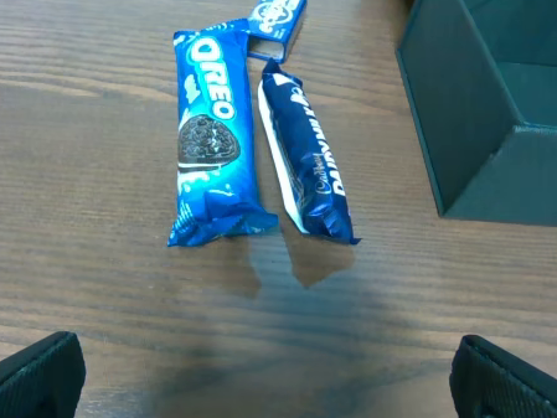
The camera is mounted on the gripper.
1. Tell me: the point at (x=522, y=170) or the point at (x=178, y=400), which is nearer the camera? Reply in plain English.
Of the point at (x=522, y=170) and the point at (x=178, y=400), nearest the camera position is the point at (x=178, y=400).
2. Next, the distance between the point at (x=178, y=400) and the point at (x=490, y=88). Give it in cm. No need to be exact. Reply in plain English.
The vector from the point at (x=178, y=400) to the point at (x=490, y=88) has a length of 22 centimeters.
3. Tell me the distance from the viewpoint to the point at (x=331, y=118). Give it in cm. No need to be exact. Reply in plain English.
From the lens, the point at (x=331, y=118) is about 30 centimeters away.
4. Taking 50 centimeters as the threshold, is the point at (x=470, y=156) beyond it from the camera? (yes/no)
no
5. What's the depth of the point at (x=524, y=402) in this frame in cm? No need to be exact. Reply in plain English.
Along the camera's viewing axis, the point at (x=524, y=402) is 7 centimeters out.
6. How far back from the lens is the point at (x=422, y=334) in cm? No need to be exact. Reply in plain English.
From the lens, the point at (x=422, y=334) is about 21 centimeters away.
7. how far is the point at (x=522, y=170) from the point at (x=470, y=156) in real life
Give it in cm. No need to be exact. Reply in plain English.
The real-world distance between the point at (x=470, y=156) and the point at (x=522, y=170) is approximately 3 centimeters.
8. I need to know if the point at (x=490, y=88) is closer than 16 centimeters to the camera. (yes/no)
no
